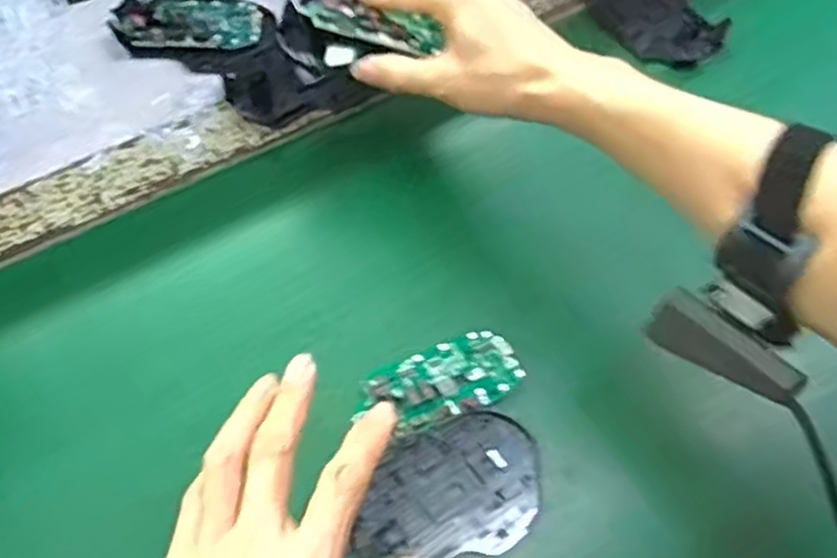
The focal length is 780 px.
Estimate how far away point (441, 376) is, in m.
0.446
